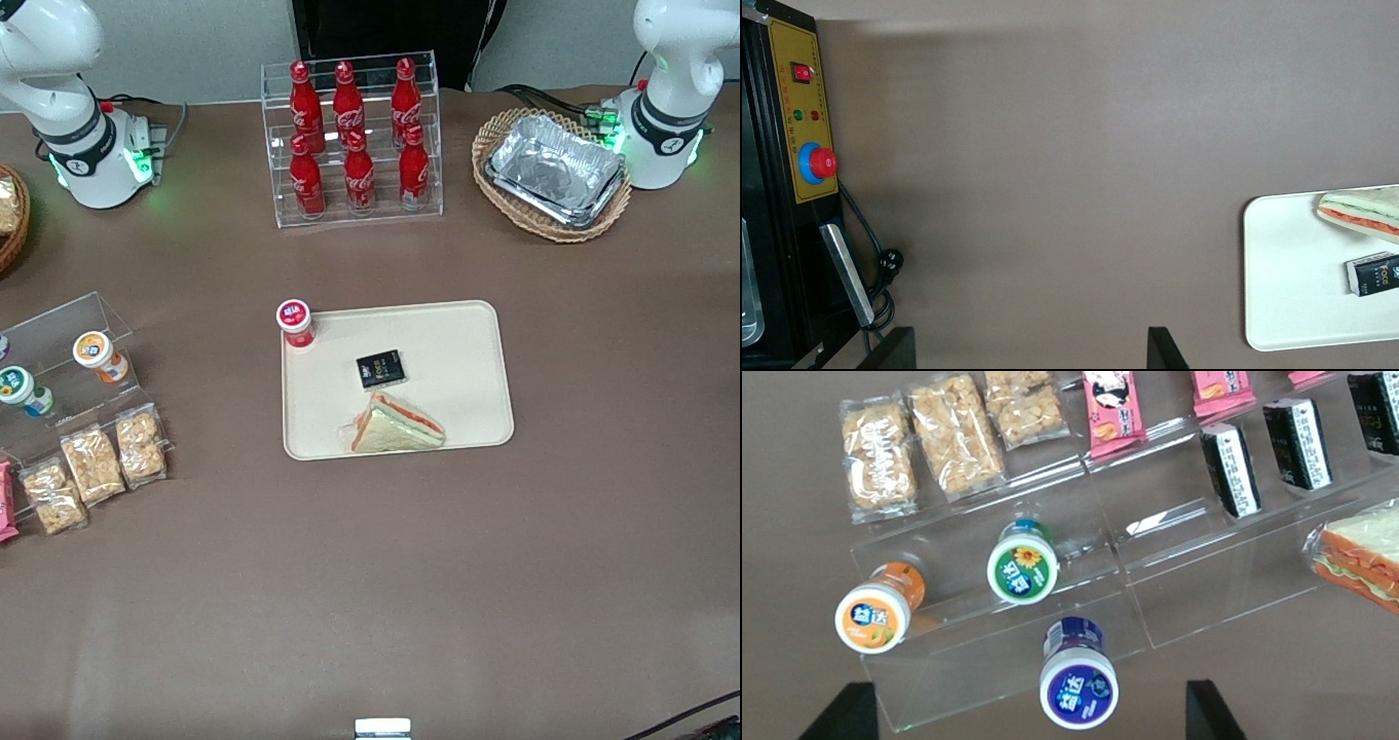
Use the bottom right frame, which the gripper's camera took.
1. How far into the scene is the blue-lidded bottle @ (1078, 685), counting from the camera?
Approximately 14.3 inches.
2. With the gripper opened to 5 inches, will the blue-lidded bottle @ (1078, 685) fit between the fingers? True or false?
True.
